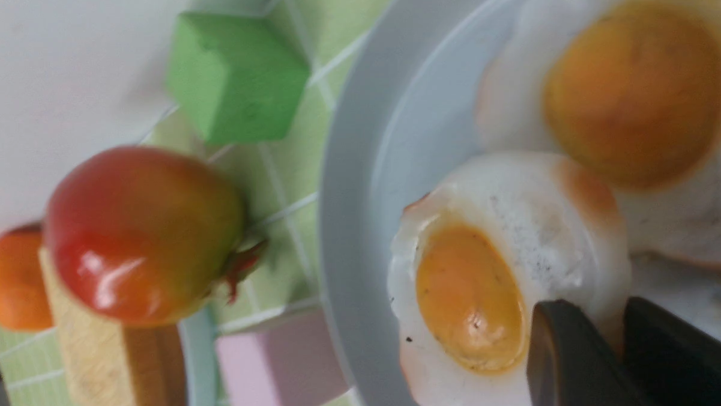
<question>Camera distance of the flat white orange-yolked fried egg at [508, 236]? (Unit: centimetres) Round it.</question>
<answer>12cm</answer>
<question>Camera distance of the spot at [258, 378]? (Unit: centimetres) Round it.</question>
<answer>22cm</answer>
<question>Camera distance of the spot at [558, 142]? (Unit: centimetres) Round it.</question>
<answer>14cm</answer>
